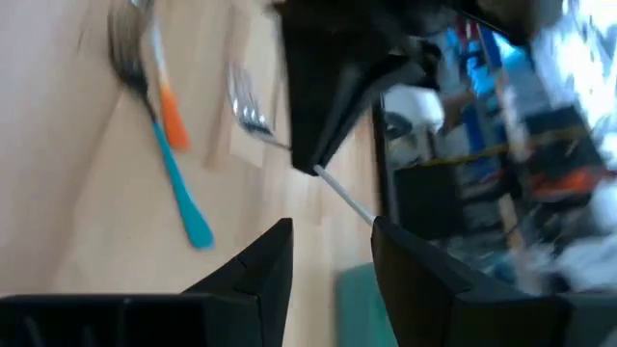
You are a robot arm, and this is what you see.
What's the forward offset of the orange-handled fork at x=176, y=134 from the fingertips along the tool axis? Give it in inches. Number only. 5.4
Measure the sideways offset of the orange-handled fork from the jaws. Give it in inches. Number only. Positive means right. -4.3
